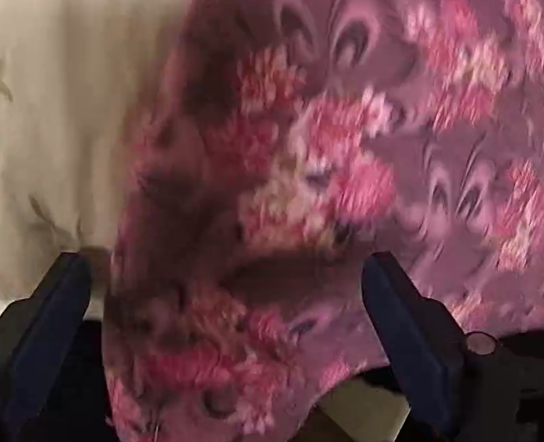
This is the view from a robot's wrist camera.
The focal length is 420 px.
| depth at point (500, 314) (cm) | 22.4 |
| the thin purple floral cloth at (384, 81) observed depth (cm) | 14.4 |
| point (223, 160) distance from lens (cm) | 12.7 |
